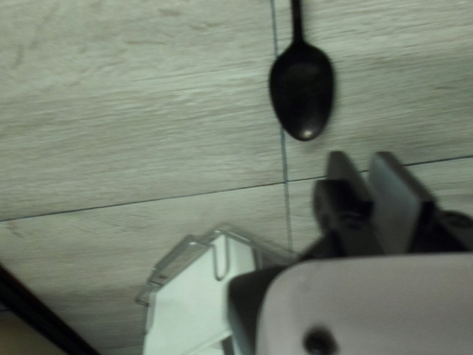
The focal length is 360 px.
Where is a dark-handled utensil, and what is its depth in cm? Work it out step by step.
Location: (302, 73)
Endpoints: (301, 21), (301, 140)
Apparent span = 140 − 21 = 119 px
Real span ≈ 7.5 cm
Depth = focal length × real span / apparent span = 360 × 7.5 / 119 = 22.7 cm
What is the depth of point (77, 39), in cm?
21.3
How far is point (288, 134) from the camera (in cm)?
26.9
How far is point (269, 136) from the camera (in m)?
0.270
